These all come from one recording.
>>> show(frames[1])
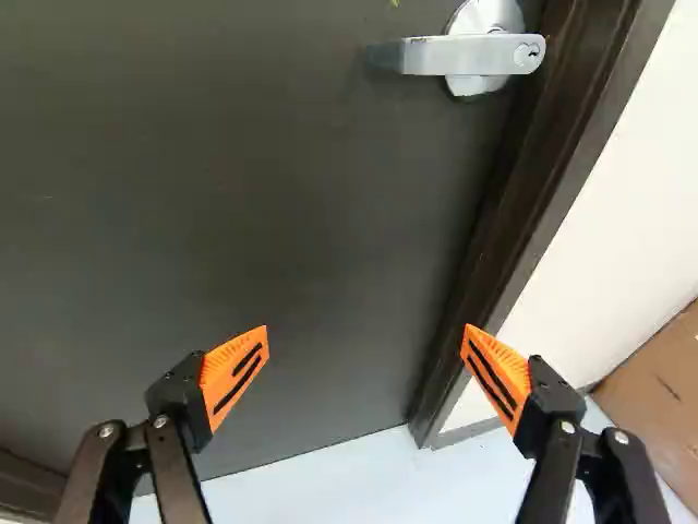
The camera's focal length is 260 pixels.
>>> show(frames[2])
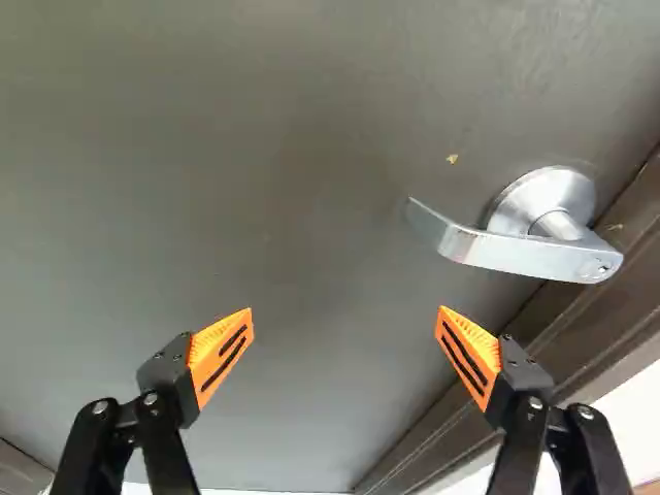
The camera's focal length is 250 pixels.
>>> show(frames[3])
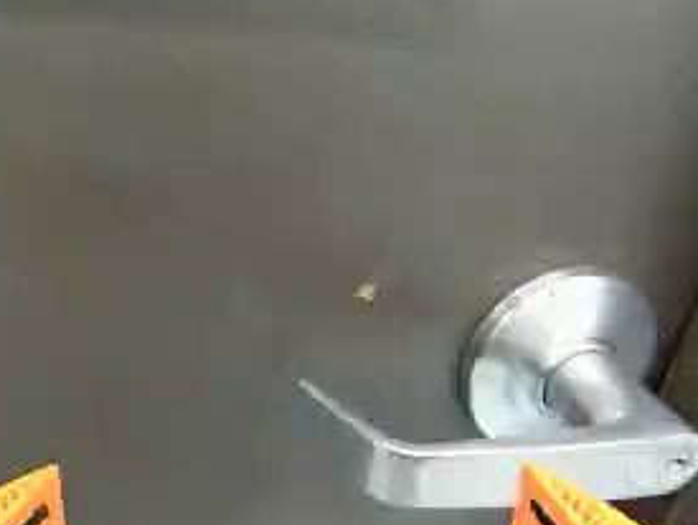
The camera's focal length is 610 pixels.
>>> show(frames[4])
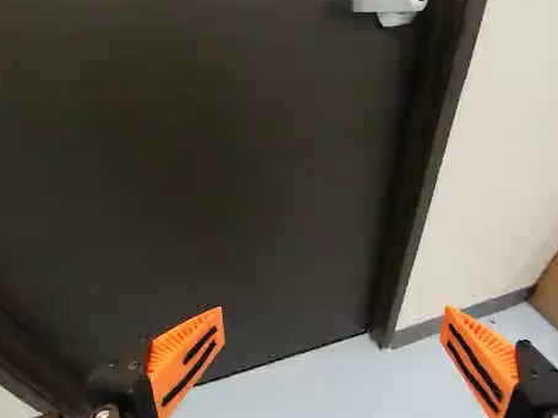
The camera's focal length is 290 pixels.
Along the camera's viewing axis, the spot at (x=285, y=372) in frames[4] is 0.956 meters out.
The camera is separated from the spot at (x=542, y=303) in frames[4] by 0.993 meters.
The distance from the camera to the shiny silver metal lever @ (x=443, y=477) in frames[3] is 0.190 meters.
